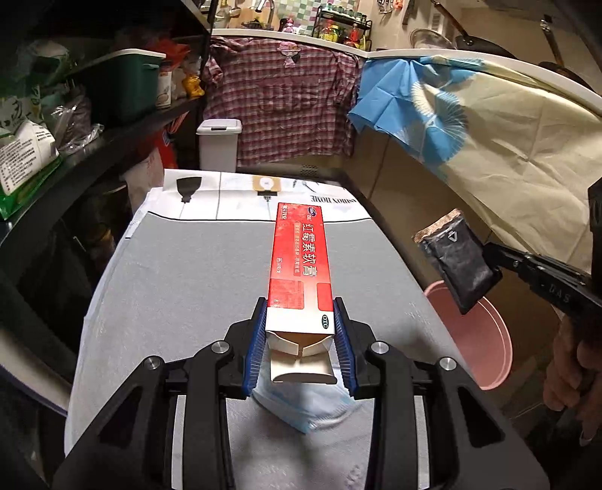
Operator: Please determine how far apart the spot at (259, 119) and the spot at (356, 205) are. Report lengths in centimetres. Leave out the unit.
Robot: 84.0
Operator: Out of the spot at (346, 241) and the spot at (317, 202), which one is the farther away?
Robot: spot at (317, 202)
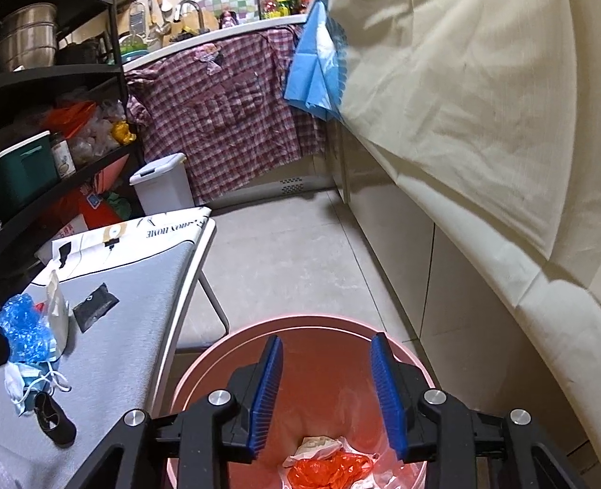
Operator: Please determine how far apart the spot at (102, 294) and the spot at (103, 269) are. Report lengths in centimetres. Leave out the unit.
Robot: 9.0
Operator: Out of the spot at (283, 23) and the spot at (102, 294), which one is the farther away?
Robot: spot at (283, 23)
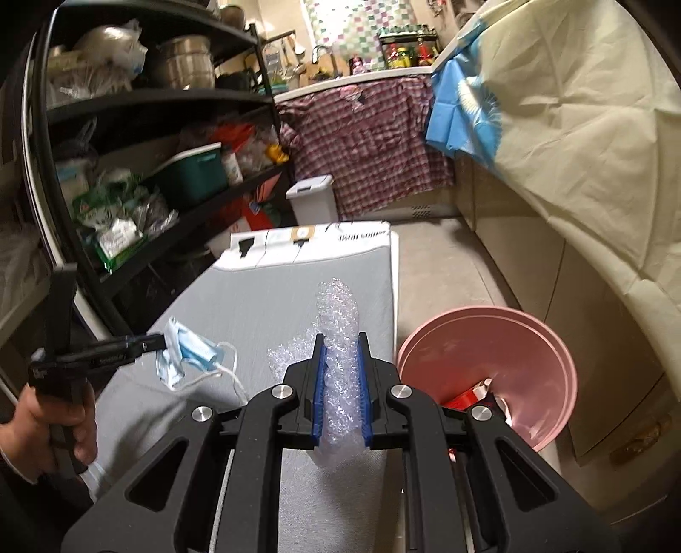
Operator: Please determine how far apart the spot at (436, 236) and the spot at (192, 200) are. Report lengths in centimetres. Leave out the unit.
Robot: 104.4
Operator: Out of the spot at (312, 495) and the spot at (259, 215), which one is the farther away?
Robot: spot at (259, 215)
